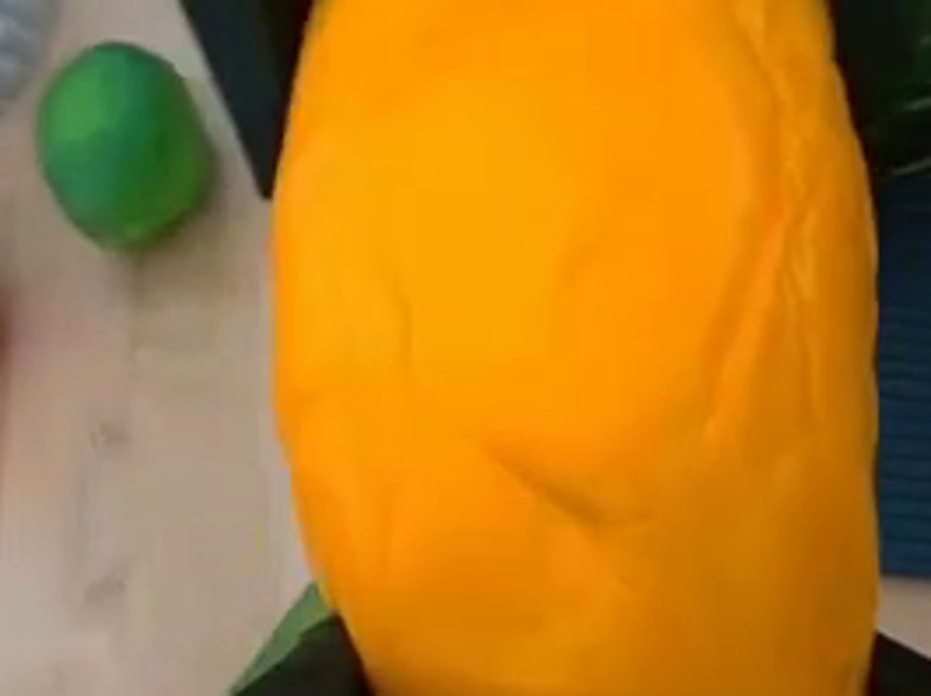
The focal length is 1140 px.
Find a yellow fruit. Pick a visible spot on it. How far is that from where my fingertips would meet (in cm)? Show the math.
Where the fingertips would meet: at (600, 691), depth ≈ 11.0 cm
Yellow fruit: at (575, 225), depth ≈ 8.4 cm
Forward = object depth - fingertip depth = 8.4 - 11.0 = -2.6 cm
Right of the fingertips ≈ -0.4 cm
Down from the fingertips ≈ -3.9 cm
Distance = sqrt(forward^2 + right^2 + down^2) = sqrt((-2.6)^2 + (-0.4)^2 + (-3.9)^2) = 4.7 cm
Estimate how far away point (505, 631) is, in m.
0.085
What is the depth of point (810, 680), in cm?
8.6
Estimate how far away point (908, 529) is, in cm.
25.8
